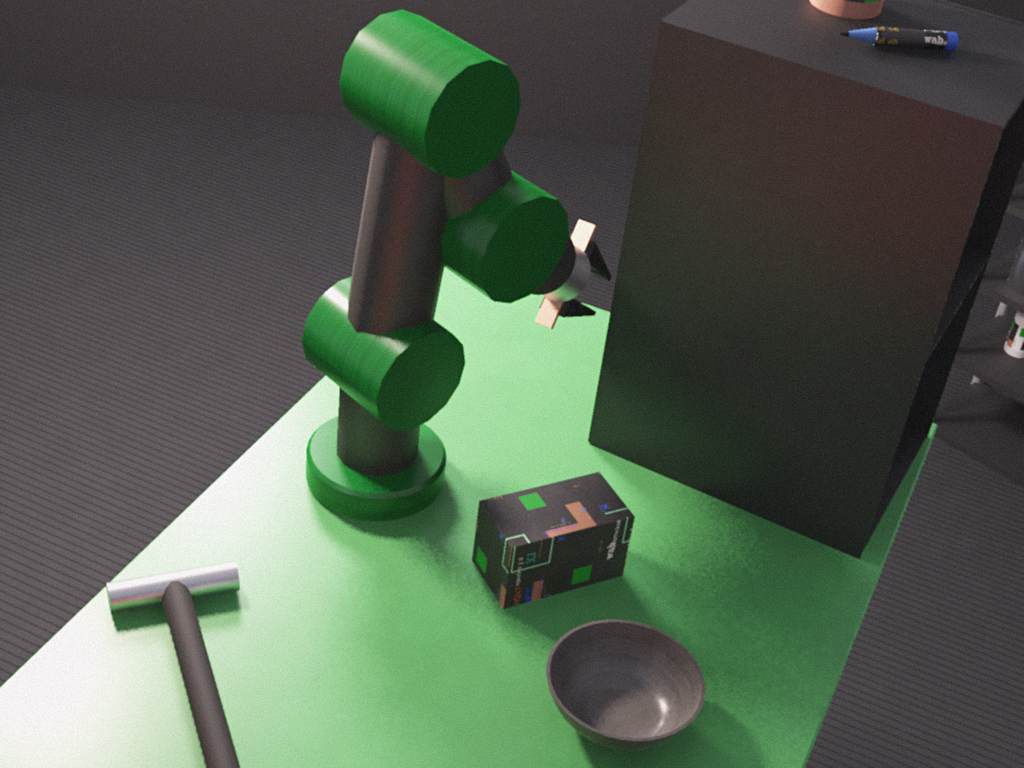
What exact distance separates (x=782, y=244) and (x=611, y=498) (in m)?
0.274

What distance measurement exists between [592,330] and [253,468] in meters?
0.453

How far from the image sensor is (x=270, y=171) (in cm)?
372.2

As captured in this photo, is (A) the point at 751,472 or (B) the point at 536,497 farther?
(A) the point at 751,472

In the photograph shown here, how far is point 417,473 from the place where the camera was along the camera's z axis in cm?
140.3

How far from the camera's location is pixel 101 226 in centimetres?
342.9

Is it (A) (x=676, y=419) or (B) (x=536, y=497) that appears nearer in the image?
(B) (x=536, y=497)

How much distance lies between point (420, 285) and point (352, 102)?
16.7 centimetres

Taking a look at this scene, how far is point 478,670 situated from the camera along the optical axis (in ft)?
4.124

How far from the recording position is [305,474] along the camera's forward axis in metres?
1.438

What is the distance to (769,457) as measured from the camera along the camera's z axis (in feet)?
4.653

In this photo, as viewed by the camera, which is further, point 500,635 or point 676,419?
point 676,419

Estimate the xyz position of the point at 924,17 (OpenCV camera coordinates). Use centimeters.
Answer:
(37.0, -32.9, 132.7)

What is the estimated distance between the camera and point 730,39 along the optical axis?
4.058 feet

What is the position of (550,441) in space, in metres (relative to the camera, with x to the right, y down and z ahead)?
(0.040, 0.059, 1.521)

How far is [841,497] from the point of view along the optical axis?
4.591ft

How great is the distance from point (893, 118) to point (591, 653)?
0.509 meters
